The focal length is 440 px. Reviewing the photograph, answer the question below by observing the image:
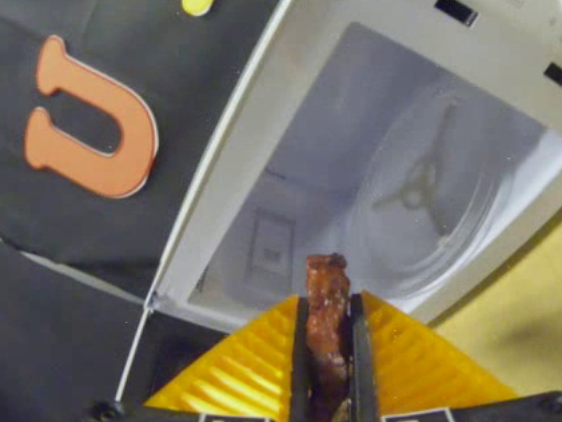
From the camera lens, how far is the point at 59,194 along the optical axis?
89.6 centimetres

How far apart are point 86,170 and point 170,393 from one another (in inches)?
33.84

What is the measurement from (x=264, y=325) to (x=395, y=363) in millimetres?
43

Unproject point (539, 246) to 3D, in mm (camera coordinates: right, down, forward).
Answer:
(208, 43, 302)

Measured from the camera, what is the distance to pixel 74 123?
775 millimetres

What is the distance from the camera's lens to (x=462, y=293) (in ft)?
1.19

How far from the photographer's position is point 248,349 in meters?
0.11

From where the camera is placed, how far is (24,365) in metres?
0.74

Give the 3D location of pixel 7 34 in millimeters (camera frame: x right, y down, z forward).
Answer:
(-569, -366, 661)

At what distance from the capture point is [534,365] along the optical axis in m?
0.25

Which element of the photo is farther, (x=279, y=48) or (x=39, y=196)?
(x=39, y=196)

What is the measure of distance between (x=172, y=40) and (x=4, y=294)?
658 mm

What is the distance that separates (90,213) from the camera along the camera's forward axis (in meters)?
0.92

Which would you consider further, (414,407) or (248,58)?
(248,58)

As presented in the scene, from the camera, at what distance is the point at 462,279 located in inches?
13.68

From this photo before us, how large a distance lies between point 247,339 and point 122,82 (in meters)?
0.72

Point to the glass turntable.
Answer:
(434, 179)

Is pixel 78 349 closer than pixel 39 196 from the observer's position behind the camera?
Yes
